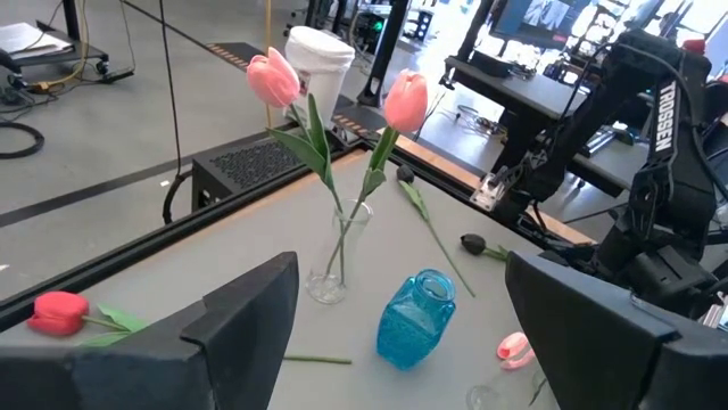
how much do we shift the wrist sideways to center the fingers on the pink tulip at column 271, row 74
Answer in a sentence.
It's 8.3 cm to the left.

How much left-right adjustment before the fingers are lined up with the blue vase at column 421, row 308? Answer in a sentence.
That's 4.7 cm to the right.

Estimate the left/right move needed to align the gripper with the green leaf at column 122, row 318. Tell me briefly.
26.8 cm to the left, approximately.

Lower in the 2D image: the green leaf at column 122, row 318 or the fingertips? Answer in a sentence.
The green leaf at column 122, row 318 is lower in the 2D image.

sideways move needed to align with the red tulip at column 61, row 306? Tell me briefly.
Should be 31.3 cm to the left.

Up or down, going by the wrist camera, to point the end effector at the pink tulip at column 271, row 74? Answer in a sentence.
It has to go up to point at the pink tulip at column 271, row 74.

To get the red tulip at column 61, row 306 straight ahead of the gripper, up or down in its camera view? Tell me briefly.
Down, toward the red tulip at column 61, row 306.

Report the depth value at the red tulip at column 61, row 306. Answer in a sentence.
It's about 36.1 cm away.

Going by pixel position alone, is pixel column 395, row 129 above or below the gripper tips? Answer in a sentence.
In the photo, pixel column 395, row 129 is above the gripper tips.

